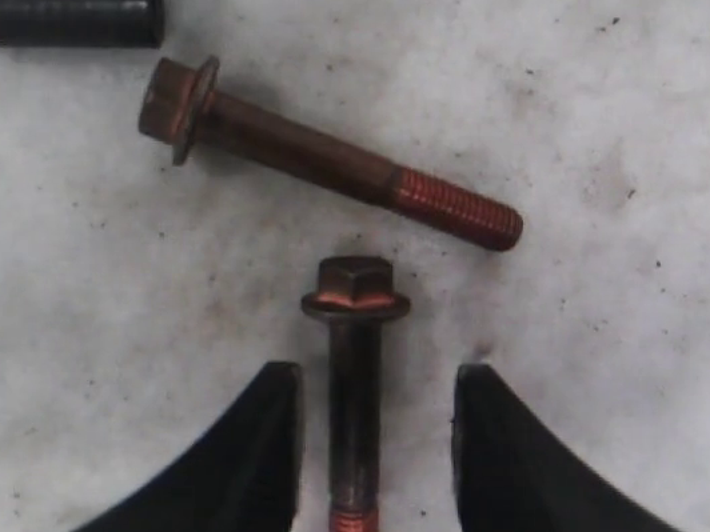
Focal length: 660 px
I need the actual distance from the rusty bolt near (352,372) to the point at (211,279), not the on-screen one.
3.3 centimeters
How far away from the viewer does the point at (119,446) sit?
13.1 centimeters
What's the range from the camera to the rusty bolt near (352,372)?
12.5 centimeters
